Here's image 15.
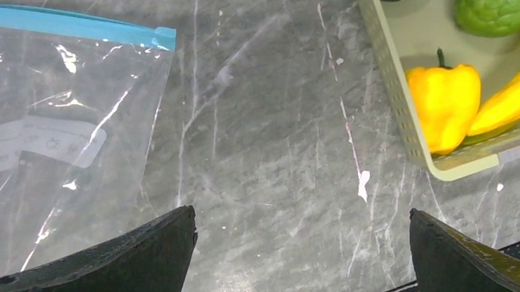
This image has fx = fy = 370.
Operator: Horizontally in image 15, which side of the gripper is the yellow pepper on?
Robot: Right.
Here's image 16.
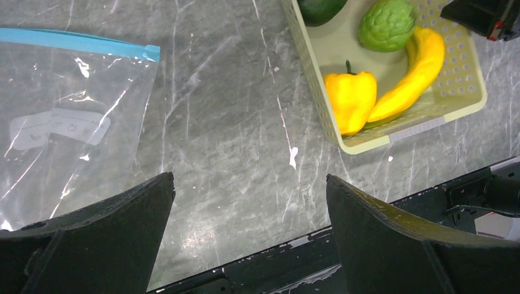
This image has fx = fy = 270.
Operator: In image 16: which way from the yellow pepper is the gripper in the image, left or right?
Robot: Left.
